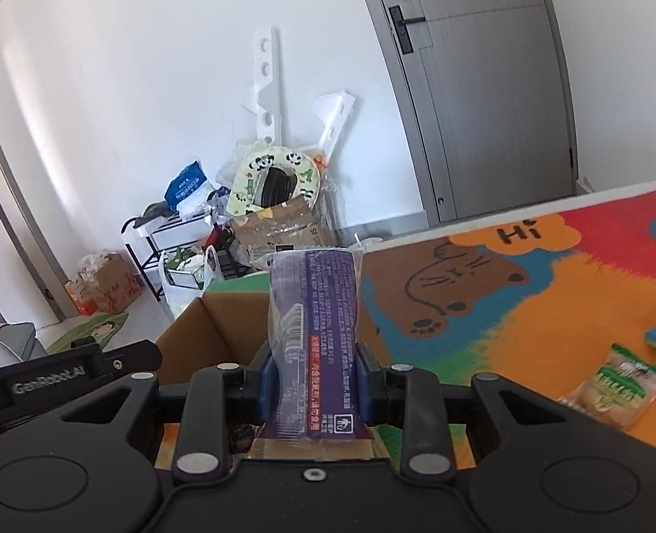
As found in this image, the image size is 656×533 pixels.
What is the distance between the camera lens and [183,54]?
1.64 meters

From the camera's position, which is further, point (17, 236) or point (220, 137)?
point (17, 236)

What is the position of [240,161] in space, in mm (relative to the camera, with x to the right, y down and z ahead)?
(-368, -443, 1601)

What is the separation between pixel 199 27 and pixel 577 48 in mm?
1723

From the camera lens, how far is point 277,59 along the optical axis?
1606 mm

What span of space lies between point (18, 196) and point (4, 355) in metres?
2.06

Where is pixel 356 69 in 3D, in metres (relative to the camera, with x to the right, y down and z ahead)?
(0.133, -0.879, 1.615)

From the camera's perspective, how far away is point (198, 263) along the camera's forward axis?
5.646 feet

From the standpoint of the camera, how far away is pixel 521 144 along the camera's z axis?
5.560ft

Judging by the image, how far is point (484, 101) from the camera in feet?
5.31

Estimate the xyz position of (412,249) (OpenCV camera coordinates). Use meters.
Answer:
(0.105, -0.021, 0.485)

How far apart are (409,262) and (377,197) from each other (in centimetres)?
151.3

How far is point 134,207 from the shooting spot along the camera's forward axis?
6.982 ft

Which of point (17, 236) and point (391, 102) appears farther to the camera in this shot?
point (17, 236)

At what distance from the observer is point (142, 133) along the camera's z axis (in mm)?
1874

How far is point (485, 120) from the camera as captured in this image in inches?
65.40

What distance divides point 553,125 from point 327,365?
1.99 m

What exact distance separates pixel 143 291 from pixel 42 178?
1.05m

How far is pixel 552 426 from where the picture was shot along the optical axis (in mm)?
63

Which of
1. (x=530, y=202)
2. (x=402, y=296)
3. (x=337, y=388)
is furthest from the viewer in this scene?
(x=530, y=202)

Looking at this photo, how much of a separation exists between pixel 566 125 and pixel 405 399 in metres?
2.04

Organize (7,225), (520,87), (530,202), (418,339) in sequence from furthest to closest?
(7,225), (530,202), (520,87), (418,339)

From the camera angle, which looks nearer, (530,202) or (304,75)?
(304,75)
